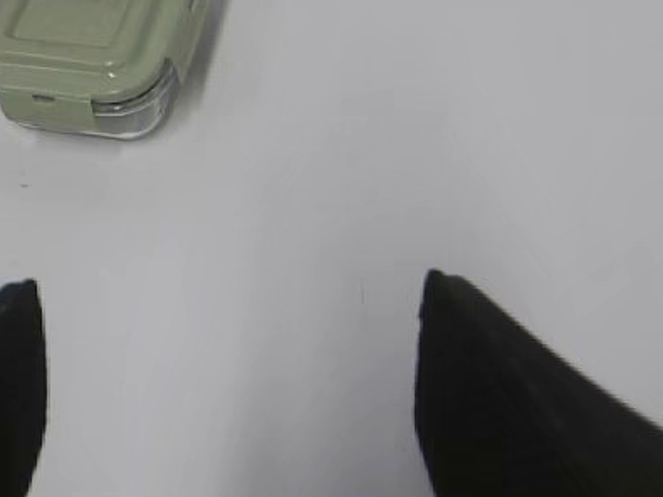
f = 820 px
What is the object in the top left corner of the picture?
A food container with a lid
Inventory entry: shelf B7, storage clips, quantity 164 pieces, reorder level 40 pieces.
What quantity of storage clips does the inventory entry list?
The entry lists 164 pieces of storage clips.
The lunch box @ (91, 12), relative to the gripper: left side or right side?
left
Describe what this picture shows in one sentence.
A clear container with a green lid sits on a plain white surface, with two dark gripper fingers at the bottom edge of the view.
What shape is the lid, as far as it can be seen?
Rectangular with rounded corners
How much further along its pointing direction must the tool tip go to reach the level of the lunch box @ (91, 12)? Report lengths in inches. Leave out the unit.
11.5
